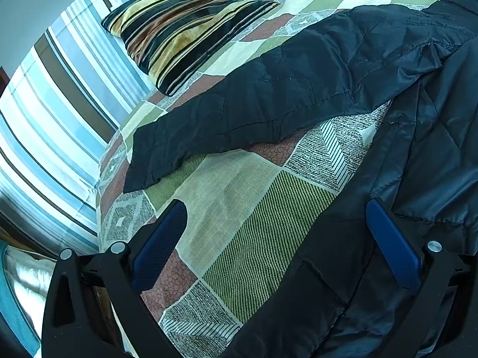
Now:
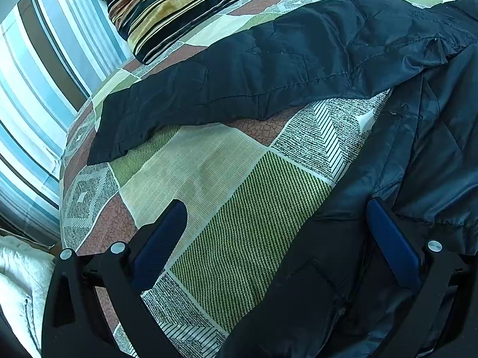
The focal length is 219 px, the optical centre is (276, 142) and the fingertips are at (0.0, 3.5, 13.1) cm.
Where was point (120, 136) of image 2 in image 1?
[153, 166]
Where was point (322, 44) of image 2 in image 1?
[325, 65]
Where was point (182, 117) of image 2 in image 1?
[206, 146]
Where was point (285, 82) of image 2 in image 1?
[294, 105]
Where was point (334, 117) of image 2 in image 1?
[339, 134]
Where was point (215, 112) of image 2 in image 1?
[235, 140]
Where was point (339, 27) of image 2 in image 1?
[341, 46]
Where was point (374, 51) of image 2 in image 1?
[372, 66]
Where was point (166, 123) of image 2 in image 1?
[193, 152]
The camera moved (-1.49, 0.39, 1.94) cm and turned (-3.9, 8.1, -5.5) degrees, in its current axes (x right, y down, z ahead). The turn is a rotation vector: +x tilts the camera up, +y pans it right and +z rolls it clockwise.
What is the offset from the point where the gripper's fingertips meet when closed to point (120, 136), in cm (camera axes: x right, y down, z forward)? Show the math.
In image 1: (153, 166)
Lens distortion: too large to triangulate
Depth by eye: about 20.2 cm
Right of the camera: about -17.7 cm
Down from the camera: about -0.6 cm
Offset = (right, down, depth) - fingertips = (-17.7, -0.6, 20.2) - (0.0, 3.5, 13.1) = (-17.7, -4.1, 7.1) cm
Between the fingers? no
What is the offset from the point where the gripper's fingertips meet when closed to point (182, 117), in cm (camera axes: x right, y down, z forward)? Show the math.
In image 1: (206, 146)
Lens distortion: too large to triangulate
Depth by eye: about 18.3 cm
Right of the camera: about -8.5 cm
Down from the camera: about -2.2 cm
Offset = (right, down, depth) - fingertips = (-8.5, -2.2, 18.3) - (0.0, 3.5, 13.1) = (-8.5, -5.7, 5.2) cm
Between the fingers? no
